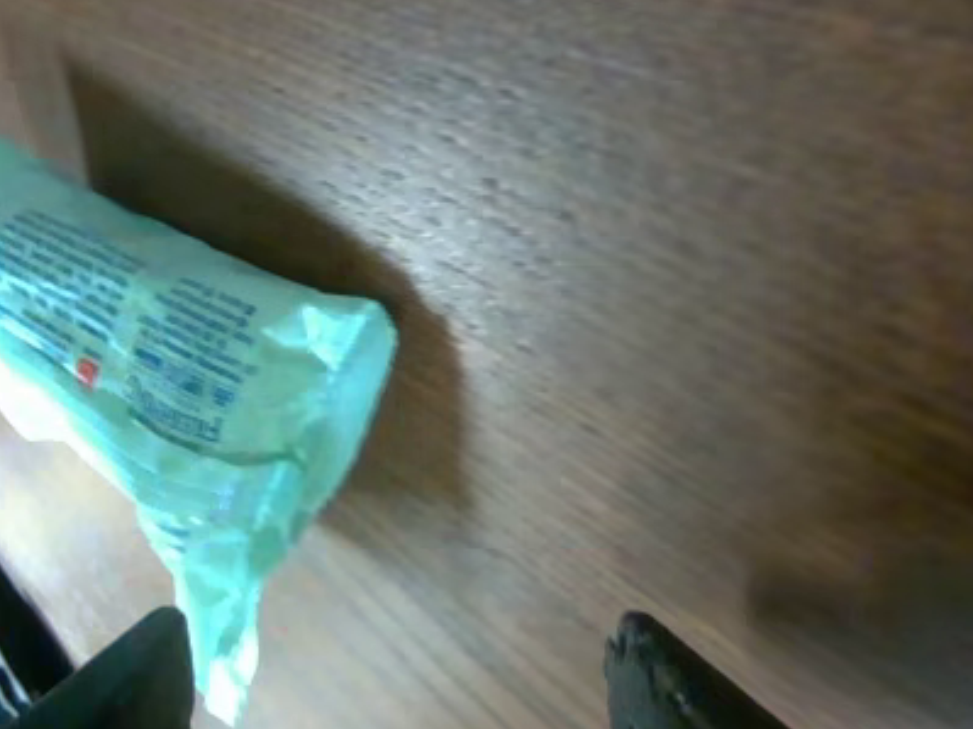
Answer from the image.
1. On which side, left or right, of the fingers is the green wipes pack @ (157, 354)?
left
2. For pointing straight at the green wipes pack @ (157, 354), is the needed shift up or down in the camera frame?
up
3. How much more forward travel do the fingers need to be level with the green wipes pack @ (157, 354)?
about 4.5 centimetres
